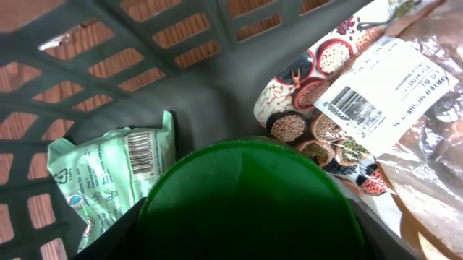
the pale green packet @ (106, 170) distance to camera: 135 mm.
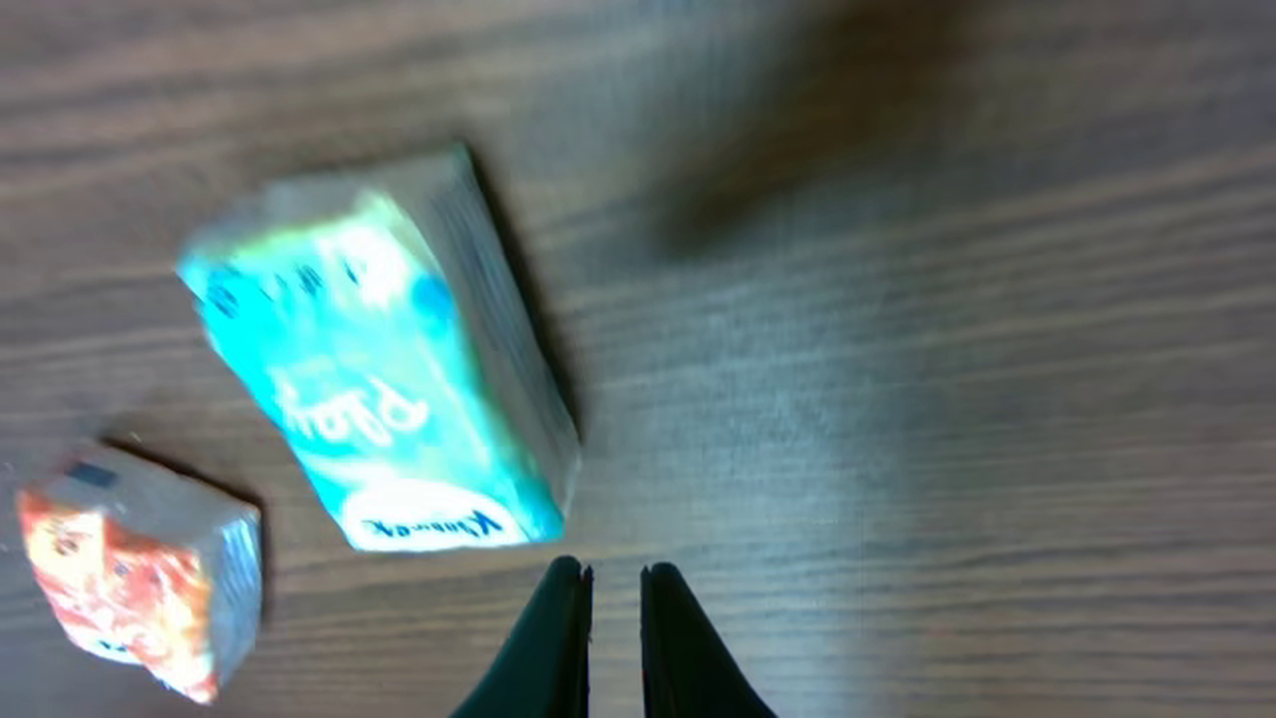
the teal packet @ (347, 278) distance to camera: 95 mm.
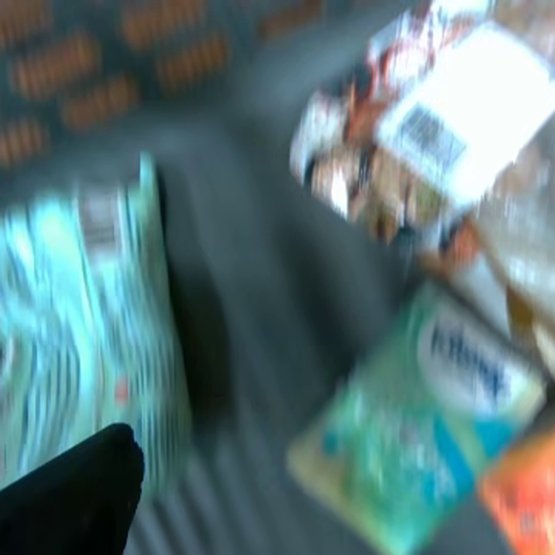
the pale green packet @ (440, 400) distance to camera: 156 mm.
